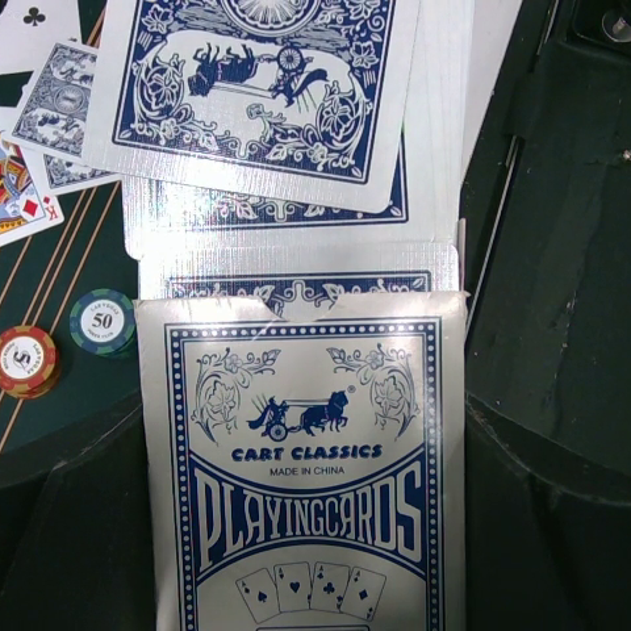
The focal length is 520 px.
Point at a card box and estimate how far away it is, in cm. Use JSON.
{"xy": [300, 434], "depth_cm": 9.7}
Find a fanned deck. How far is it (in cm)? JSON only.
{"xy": [257, 79], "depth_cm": 10.1}
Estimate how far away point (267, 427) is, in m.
0.098
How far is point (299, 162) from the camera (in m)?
0.101
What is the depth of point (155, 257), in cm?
9.9
